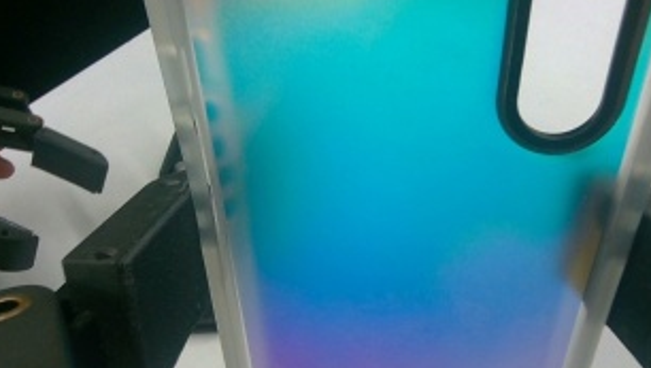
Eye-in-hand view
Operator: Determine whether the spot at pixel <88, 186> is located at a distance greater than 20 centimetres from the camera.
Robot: Yes
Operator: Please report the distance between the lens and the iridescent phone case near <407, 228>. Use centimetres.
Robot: 7.8 centimetres
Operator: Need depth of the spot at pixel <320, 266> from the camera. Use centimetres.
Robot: 8.2 centimetres
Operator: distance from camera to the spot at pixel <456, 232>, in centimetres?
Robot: 7.8 centimetres
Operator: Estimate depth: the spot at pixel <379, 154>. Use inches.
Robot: 2.9 inches
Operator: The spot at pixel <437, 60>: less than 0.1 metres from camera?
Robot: Yes
